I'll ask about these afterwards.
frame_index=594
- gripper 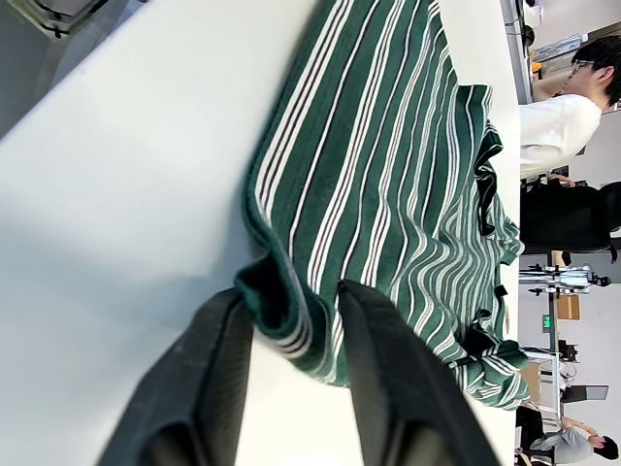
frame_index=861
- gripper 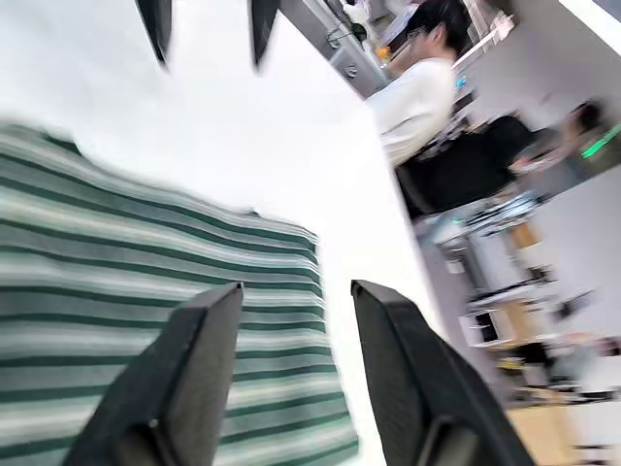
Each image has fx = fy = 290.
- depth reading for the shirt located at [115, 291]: 17.2 cm
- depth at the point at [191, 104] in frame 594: 9.3 cm
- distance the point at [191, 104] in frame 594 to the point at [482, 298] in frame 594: 37.5 cm
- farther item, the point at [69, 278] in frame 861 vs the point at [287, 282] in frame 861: The point at [287, 282] in frame 861
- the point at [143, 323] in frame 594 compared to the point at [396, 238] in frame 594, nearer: The point at [143, 323] in frame 594
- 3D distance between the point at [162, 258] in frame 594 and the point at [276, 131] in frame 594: 6.3 cm
